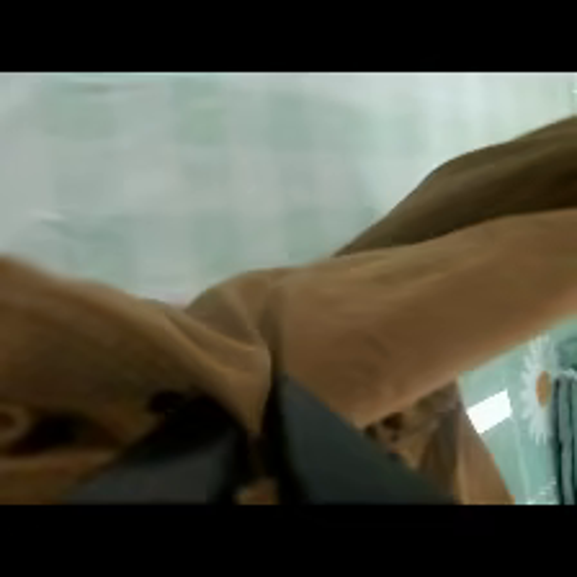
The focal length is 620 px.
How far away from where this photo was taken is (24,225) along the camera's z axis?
292mm

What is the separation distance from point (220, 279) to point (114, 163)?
0.090 meters

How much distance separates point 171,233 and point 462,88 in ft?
1.220

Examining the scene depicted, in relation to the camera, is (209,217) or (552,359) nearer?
(209,217)

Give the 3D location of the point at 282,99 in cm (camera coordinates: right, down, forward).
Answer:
(0.9, -13.7, 42.4)

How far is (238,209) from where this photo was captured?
1.269 ft

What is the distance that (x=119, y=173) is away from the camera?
1.085 feet

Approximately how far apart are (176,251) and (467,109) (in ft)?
1.229

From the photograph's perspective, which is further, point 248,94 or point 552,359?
point 552,359

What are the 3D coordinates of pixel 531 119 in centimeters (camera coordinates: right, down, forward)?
(29.2, -19.9, 68.8)

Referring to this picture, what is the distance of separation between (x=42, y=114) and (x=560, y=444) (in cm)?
65.2

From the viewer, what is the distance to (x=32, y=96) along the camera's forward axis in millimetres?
303

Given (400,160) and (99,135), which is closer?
(99,135)

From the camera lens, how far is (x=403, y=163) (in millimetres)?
516

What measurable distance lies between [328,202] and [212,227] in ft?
0.366

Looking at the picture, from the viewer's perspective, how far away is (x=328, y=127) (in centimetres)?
45.5

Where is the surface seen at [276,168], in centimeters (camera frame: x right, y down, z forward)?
(0.5, -8.7, 41.4)

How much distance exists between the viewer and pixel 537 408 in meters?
0.669

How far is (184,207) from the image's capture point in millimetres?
358

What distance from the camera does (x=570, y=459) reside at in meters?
0.700

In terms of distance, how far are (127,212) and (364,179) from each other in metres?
0.215
